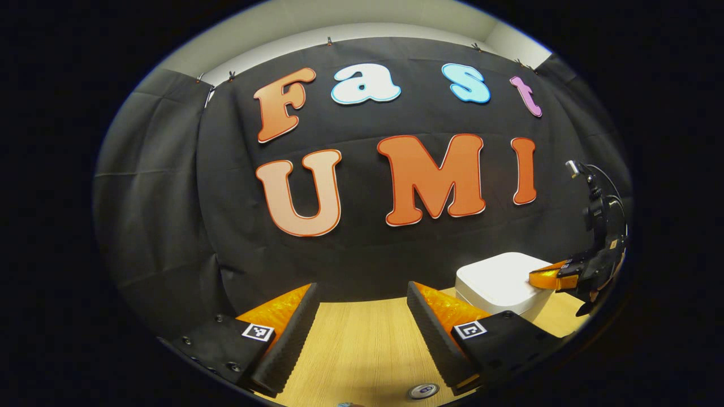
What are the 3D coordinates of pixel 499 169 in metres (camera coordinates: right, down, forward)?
(0.451, -0.142, 0.455)

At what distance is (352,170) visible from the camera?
1.642 ft

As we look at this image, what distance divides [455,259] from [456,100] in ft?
1.98

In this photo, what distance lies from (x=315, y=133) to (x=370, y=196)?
277mm

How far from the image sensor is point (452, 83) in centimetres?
42.5

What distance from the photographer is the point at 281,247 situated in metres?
0.56

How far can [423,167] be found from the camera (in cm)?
47.9

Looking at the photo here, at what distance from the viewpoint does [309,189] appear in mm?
527

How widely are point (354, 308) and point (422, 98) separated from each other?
810 millimetres

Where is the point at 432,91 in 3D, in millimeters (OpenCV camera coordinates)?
(232, -433, 444)

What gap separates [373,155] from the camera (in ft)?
1.60

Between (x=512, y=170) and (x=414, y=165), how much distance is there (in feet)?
1.21

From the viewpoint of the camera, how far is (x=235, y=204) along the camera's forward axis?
1.785 feet

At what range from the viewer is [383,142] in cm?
47.8

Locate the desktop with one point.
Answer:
[362,345]
